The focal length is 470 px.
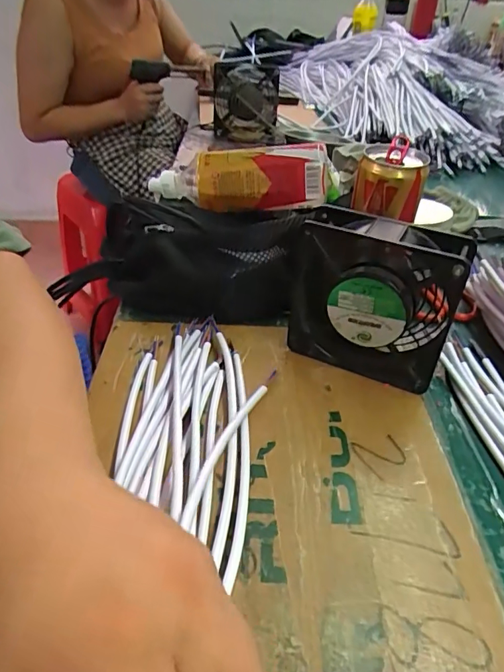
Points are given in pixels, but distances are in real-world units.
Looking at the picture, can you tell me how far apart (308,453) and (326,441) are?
1.9cm

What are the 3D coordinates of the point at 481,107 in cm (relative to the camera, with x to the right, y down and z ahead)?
(49.8, -49.7, 102.8)

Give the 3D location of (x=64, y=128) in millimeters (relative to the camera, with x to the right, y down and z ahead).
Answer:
(-467, -518, 1177)

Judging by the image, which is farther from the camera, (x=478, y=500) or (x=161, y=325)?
(x=161, y=325)

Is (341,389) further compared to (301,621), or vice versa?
(341,389)

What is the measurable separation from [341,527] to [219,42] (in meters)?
1.551

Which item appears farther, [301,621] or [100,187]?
[100,187]

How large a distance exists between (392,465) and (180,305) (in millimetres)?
229

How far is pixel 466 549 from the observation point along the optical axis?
0.277 meters

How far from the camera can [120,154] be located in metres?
1.196

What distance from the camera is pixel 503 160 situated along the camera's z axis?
844 millimetres

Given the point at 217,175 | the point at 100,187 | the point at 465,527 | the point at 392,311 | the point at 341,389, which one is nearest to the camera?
the point at 465,527

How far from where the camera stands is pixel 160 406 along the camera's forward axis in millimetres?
343

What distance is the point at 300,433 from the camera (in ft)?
1.125

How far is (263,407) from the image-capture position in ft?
1.190

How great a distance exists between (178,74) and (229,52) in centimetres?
34.9

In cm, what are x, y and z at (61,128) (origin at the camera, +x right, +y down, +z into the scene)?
(-47.2, -51.3, 116.9)

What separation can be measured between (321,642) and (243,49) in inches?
59.19

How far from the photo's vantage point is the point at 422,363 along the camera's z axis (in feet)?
1.215

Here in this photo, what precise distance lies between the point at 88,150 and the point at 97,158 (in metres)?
0.030

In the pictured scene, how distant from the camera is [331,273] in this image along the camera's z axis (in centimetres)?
36.1

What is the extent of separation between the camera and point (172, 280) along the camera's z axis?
0.427 metres

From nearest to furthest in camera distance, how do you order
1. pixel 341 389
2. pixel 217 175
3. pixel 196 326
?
1. pixel 341 389
2. pixel 196 326
3. pixel 217 175
